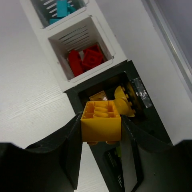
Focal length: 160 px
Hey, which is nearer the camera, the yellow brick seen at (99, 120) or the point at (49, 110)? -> The yellow brick seen at (99, 120)
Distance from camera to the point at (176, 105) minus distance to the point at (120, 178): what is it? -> About 10.5 cm
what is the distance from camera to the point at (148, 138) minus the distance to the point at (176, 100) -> About -24.6 cm
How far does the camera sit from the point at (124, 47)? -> About 35.4 cm
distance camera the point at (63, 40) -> About 26.6 cm
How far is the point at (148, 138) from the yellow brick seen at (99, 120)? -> About 4.8 cm
